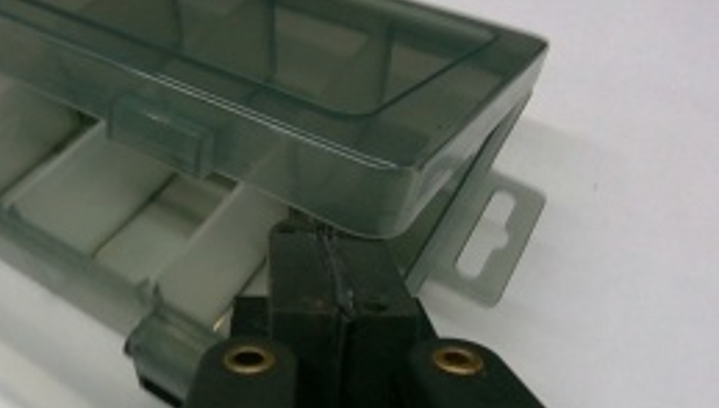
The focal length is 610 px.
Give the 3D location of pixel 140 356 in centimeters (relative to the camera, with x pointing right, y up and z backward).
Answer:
(-4.8, -3.3, -12.5)

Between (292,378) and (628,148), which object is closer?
(292,378)

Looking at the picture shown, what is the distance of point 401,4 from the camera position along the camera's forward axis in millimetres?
214

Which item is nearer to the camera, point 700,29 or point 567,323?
point 567,323

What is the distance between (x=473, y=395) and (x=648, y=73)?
0.24m

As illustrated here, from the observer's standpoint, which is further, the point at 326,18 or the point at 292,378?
the point at 326,18

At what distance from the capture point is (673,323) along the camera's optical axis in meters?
0.19

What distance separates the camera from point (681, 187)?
8.87 inches

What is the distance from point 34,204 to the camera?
0.499 feet

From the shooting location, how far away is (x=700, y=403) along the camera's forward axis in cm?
17.1

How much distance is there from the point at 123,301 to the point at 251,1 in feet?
0.41

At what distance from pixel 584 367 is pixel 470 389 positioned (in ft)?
0.40

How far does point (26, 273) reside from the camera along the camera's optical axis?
0.17 m

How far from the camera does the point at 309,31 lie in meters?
0.20

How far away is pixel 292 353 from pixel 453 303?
0.397ft

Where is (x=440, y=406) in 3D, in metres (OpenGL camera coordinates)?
(0.008, -0.021, -0.064)

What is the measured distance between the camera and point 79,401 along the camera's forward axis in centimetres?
15.3

